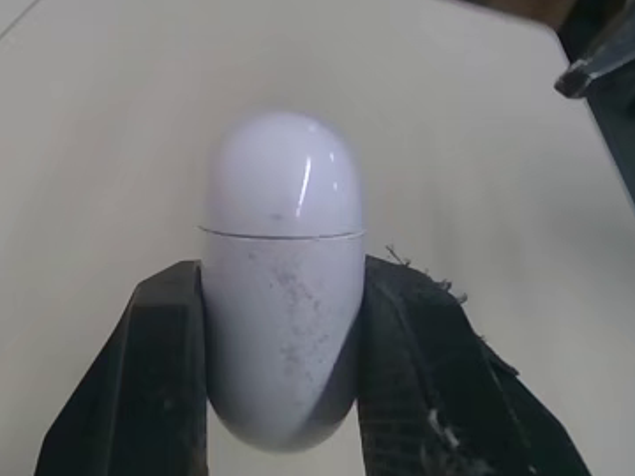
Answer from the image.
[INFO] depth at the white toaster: Not in view
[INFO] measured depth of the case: 7.9 centimeters
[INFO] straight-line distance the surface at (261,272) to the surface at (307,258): 0.5 centimeters
